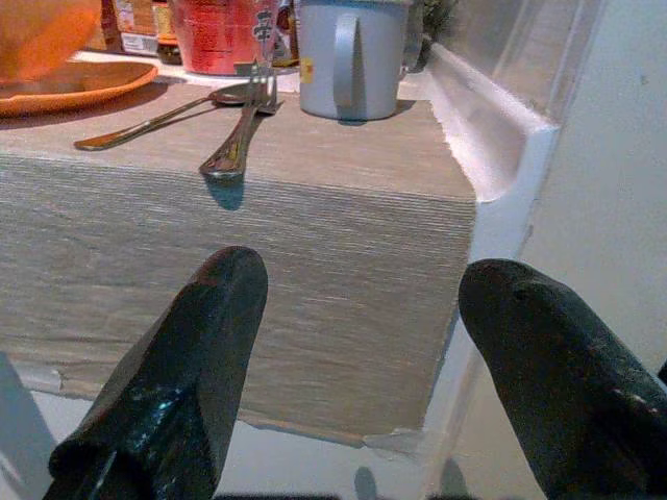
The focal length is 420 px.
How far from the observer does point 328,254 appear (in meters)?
0.220

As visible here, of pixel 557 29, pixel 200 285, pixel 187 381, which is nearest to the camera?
pixel 187 381

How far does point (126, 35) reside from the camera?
1.947 feet

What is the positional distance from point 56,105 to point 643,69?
31.9 centimetres

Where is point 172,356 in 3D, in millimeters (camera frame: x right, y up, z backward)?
(-24, -16, -62)

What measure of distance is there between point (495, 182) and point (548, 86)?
0.047 m

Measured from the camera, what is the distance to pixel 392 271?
0.220 metres

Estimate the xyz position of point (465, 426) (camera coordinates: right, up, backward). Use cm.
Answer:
(8.4, -12.0, -28.3)

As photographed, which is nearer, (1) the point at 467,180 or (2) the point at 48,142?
(1) the point at 467,180

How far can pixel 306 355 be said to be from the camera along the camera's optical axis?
264 millimetres

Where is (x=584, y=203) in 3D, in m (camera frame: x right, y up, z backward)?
(0.111, 0.019, -0.193)

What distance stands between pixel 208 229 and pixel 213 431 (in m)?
0.167

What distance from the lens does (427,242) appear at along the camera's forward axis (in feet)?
0.685

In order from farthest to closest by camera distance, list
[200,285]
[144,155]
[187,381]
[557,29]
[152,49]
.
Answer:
1. [152,49]
2. [144,155]
3. [557,29]
4. [200,285]
5. [187,381]

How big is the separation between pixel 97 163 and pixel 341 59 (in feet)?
0.509

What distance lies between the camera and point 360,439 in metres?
0.308

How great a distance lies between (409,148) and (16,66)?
0.281 metres

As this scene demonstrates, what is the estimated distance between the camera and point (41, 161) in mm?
217

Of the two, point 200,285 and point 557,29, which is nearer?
point 200,285

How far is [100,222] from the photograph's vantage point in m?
0.229

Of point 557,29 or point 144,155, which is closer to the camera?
point 557,29

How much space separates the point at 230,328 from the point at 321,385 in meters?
0.219

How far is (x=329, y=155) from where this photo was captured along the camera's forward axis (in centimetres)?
24.0
